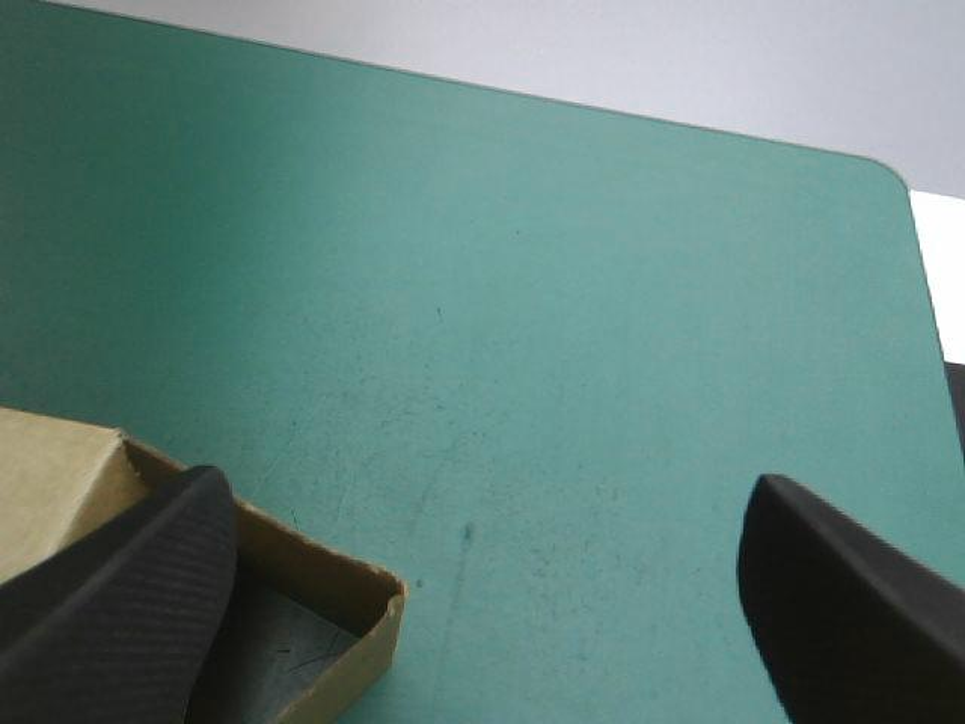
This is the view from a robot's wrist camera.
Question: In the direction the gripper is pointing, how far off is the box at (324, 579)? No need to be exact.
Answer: 174 millimeters

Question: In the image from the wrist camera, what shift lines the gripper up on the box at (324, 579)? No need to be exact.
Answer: left 73 millimeters; down 154 millimeters

